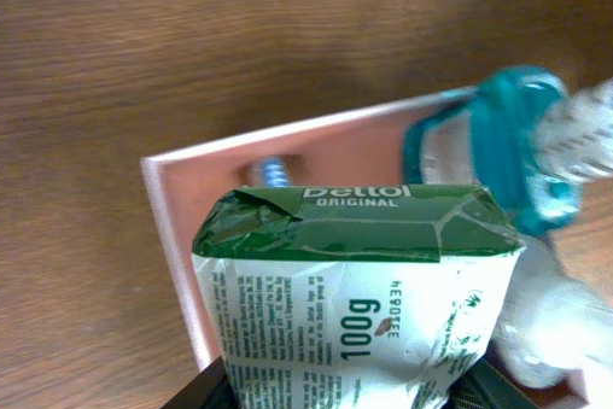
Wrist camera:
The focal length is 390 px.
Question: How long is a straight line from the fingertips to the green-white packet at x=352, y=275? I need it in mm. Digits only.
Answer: 43

